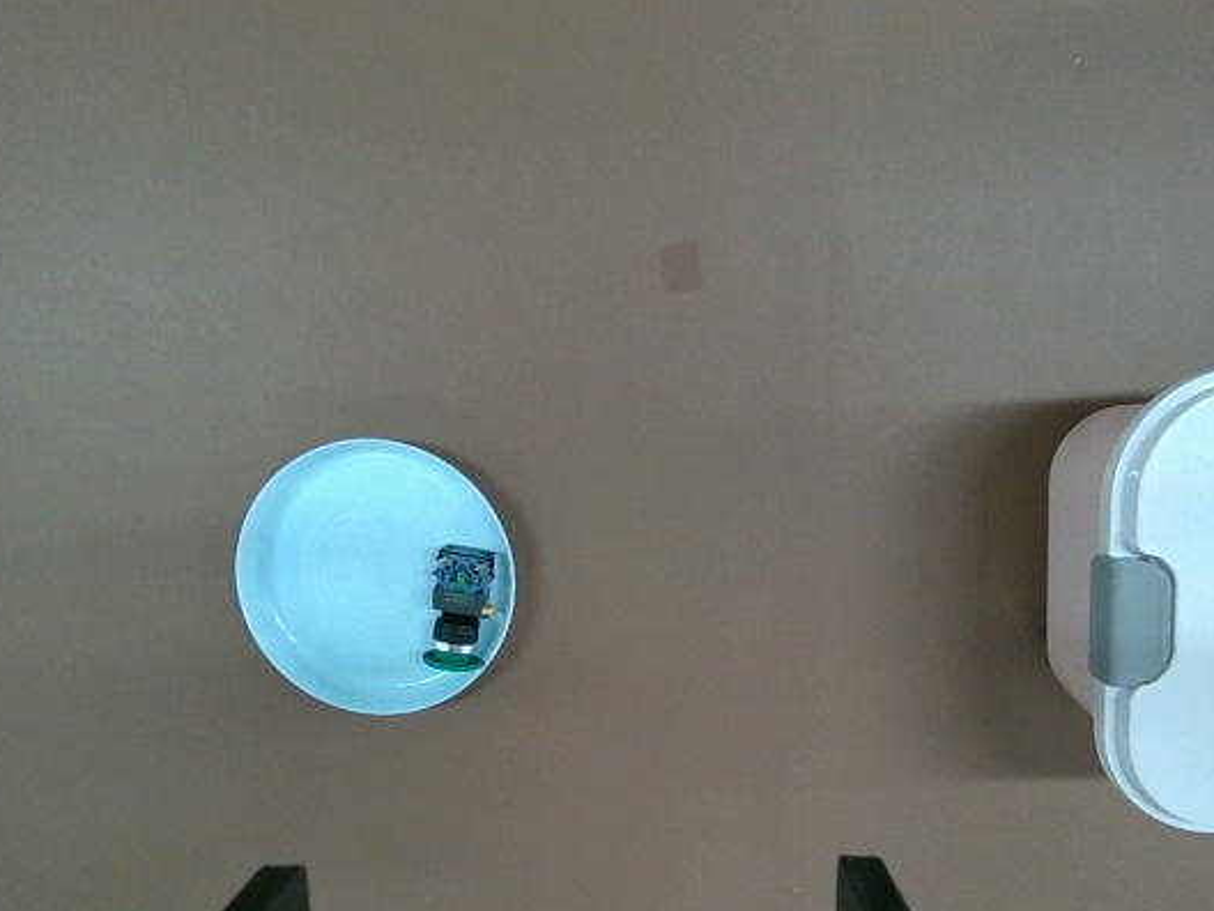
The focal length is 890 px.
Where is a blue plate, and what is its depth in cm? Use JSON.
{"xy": [343, 534], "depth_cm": 59.1}
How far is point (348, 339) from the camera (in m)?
0.572
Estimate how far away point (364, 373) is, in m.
0.576
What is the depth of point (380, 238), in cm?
56.0
